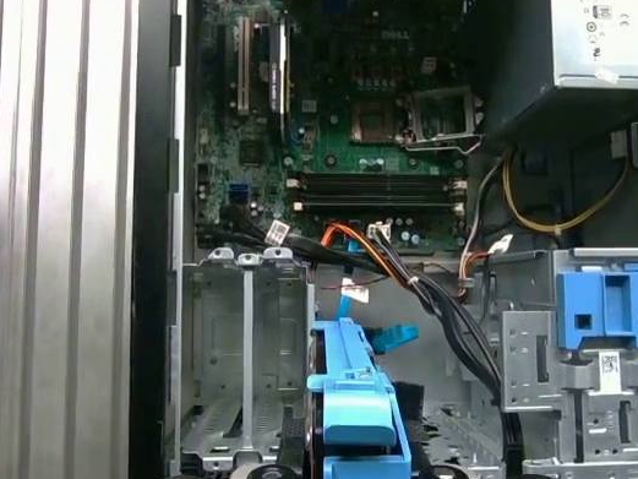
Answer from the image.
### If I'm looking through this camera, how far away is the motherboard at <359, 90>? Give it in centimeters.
45.0 centimeters

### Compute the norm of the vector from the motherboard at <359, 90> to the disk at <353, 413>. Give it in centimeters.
37.7 centimeters

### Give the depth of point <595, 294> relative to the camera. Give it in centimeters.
28.7 centimeters

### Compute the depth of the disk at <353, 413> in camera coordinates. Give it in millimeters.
121 millimeters

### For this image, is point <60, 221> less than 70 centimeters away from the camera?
Yes

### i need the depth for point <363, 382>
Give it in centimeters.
13.6 centimeters

